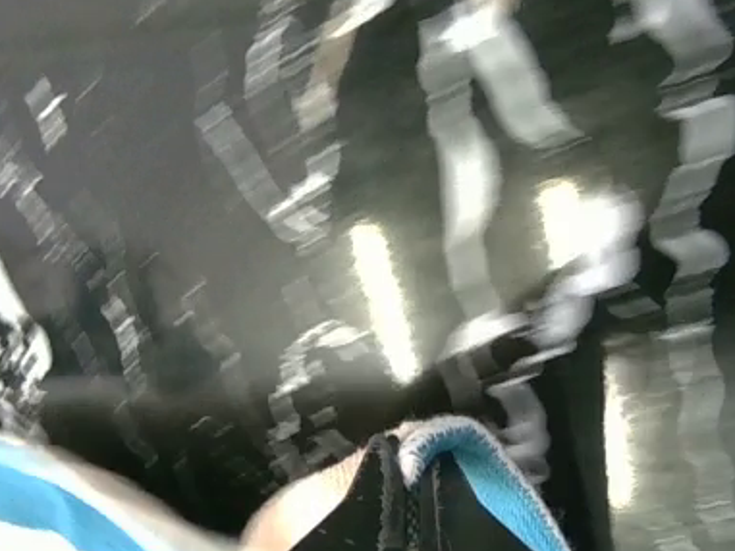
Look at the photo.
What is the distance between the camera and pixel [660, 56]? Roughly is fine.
13 cm.
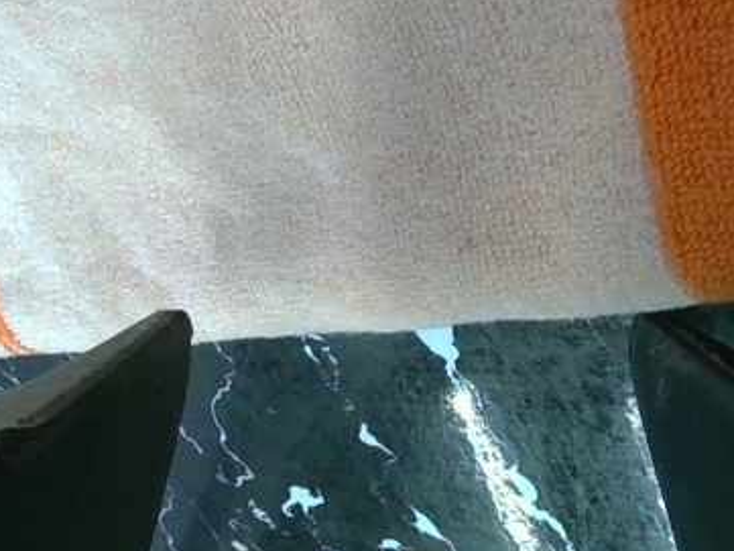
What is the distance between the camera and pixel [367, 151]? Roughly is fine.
15 cm.
